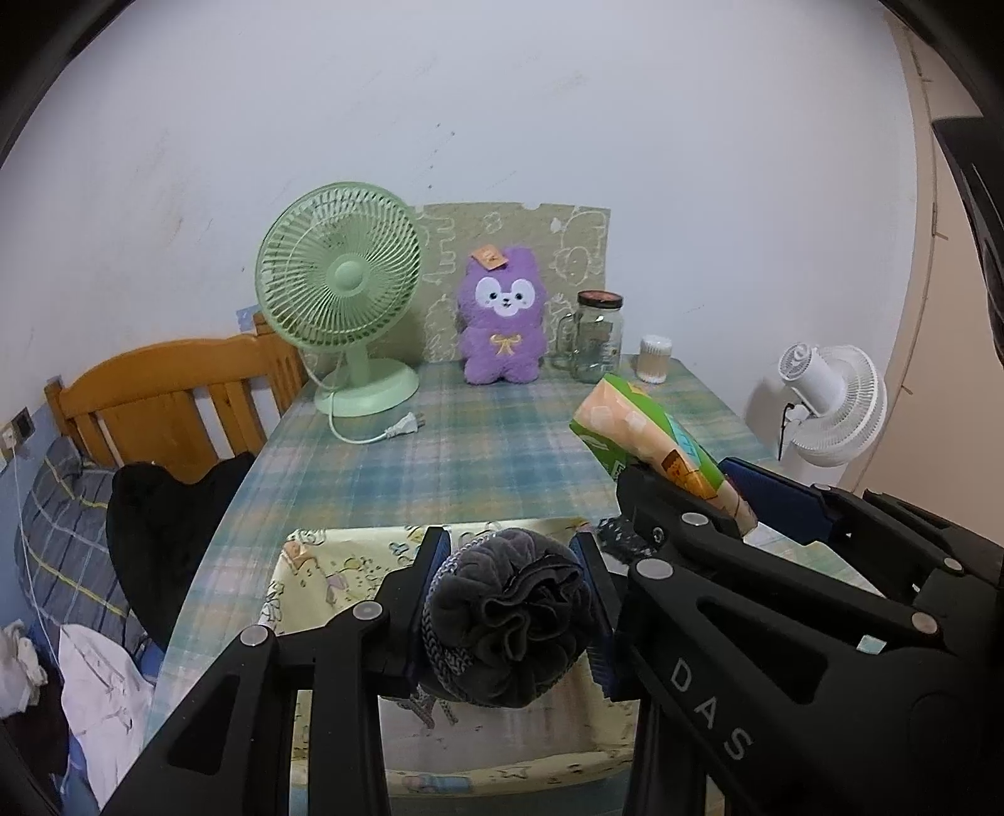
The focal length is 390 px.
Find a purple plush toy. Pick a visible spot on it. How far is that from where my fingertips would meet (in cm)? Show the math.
Where the fingertips would meet: pixel (505, 540), depth: about 13.1 cm
Purple plush toy: pixel (503, 341), depth: about 56.8 cm
Forward = object depth - fingertip depth = 56.8 - 13.1 = 43.7 cm
Right of the fingertips: about -0.3 cm
Down from the fingertips: about -18.2 cm
Straight-line distance = sqrt(forward^2 + right^2 + down^2) = sqrt(43.7^2 + (-0.3)^2 + (-18.2)^2) = 47.3 cm
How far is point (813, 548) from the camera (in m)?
0.31
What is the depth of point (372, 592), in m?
0.25
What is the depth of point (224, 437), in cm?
68.9
